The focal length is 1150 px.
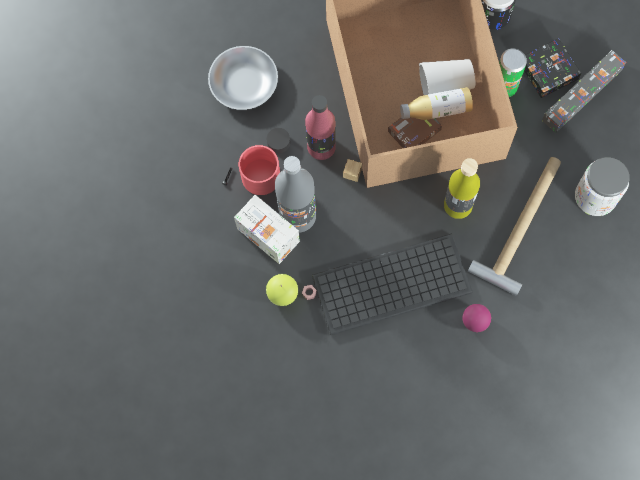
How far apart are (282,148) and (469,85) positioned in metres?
0.41

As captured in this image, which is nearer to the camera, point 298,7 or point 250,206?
point 250,206

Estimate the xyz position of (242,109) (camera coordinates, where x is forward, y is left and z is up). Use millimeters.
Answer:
(2439, 164, 276)

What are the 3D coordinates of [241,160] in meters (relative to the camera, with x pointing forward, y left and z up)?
(2.367, 0.161, 0.163)

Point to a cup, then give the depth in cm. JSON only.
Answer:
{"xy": [446, 76], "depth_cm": 239.6}

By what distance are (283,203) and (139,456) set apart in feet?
1.88

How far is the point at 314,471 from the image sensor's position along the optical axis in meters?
2.25

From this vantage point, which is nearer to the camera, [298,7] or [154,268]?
[154,268]

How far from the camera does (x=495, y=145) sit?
7.669 feet

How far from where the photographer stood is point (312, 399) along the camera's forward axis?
2288 millimetres

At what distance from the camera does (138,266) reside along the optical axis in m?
2.38

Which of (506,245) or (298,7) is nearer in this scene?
(506,245)

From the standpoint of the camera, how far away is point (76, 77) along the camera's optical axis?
8.212 feet

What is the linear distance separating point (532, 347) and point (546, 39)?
2.245ft

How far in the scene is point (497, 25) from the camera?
2.49 m

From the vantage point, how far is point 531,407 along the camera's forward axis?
2.27 meters

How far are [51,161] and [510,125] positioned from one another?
3.160ft

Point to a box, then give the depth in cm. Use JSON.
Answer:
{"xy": [583, 91], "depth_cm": 242.6}

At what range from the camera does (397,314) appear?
2323 millimetres
